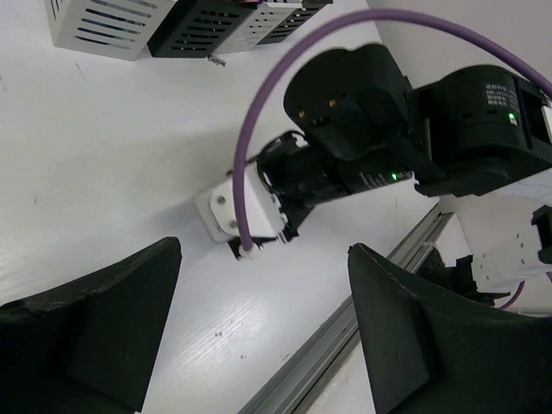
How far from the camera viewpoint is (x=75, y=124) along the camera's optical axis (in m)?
0.306

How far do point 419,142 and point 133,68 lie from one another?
0.300 meters

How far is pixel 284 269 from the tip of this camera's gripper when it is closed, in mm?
302

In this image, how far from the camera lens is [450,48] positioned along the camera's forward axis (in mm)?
784

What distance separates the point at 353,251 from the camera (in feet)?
0.461

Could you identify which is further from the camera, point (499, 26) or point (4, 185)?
point (499, 26)

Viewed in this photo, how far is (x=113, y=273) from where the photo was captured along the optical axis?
100mm

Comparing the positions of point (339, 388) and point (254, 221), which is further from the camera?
point (339, 388)

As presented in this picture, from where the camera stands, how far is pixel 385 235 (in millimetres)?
641

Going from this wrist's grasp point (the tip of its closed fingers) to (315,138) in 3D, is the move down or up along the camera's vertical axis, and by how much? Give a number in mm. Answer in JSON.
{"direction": "up", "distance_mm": 65}

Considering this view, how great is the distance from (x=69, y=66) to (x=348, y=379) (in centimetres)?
50.0

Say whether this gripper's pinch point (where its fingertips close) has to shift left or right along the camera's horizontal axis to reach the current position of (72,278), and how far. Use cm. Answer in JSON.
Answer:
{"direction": "left", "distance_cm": 16.4}

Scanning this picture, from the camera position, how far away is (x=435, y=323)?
0.070 meters

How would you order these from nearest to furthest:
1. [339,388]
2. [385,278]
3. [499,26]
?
[385,278] → [339,388] → [499,26]

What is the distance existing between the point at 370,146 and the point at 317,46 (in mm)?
460

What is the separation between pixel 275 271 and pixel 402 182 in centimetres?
43.3

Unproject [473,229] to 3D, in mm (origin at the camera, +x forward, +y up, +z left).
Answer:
(890, -52, -522)

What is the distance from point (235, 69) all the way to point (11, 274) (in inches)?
13.71

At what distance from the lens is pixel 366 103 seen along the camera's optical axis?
20.1cm

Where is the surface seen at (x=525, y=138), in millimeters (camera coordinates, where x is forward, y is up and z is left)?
(210, 45, -157)

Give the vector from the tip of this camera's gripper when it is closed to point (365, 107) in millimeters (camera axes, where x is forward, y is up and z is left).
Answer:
(55, 79, -60)

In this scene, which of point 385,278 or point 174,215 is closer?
point 385,278

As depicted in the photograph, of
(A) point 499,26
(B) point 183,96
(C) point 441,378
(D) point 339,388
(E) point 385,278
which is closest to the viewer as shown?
(C) point 441,378

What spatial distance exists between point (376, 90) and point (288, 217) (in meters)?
0.141

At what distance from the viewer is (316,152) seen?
0.283 metres

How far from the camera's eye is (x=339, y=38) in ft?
2.232

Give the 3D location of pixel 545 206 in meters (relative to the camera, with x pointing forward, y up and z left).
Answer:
(0.403, 0.004, -0.325)
